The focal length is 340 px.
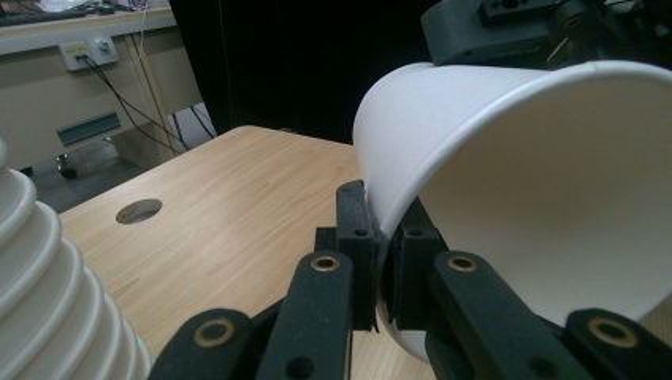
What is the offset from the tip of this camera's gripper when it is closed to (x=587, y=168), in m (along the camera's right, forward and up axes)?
(0.086, 0.018, 0.015)

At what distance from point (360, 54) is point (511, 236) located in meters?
1.071

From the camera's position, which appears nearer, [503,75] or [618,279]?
[503,75]

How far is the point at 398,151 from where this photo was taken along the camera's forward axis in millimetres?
94

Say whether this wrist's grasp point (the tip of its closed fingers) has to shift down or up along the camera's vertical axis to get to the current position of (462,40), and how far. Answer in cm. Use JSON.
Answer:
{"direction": "up", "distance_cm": 5.8}

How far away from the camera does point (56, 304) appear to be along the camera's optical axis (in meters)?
0.096

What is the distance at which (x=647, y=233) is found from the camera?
11.7cm

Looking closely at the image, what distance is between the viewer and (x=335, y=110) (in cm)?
130.8

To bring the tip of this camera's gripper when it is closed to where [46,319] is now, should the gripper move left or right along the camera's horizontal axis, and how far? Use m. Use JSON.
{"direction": "left", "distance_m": 0.088}

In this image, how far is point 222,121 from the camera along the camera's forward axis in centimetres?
142.2

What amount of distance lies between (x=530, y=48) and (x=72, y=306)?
17.1cm

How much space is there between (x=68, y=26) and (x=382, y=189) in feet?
4.756

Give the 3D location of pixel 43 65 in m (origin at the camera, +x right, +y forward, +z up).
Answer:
(-0.939, 1.099, 0.399)

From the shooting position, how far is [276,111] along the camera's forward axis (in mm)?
1483

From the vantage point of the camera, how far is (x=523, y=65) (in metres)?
0.130

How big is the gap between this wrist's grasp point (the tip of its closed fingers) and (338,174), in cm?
31.2

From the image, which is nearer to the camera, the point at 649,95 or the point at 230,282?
the point at 649,95

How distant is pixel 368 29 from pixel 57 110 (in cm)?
108.8

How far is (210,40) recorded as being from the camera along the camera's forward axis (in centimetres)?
125.2

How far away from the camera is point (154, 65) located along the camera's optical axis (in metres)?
1.373

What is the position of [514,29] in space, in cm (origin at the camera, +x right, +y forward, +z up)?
(6.2, 11.7, 5.5)

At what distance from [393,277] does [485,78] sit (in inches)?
2.15

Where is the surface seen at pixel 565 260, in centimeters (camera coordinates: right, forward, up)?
(9.9, 14.6, -3.1)

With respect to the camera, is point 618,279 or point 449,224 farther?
point 449,224

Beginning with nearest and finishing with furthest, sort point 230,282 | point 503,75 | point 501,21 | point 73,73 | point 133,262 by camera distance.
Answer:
1. point 503,75
2. point 501,21
3. point 230,282
4. point 133,262
5. point 73,73

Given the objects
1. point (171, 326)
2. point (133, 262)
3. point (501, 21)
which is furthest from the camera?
point (133, 262)

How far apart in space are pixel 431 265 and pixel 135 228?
14.55 inches
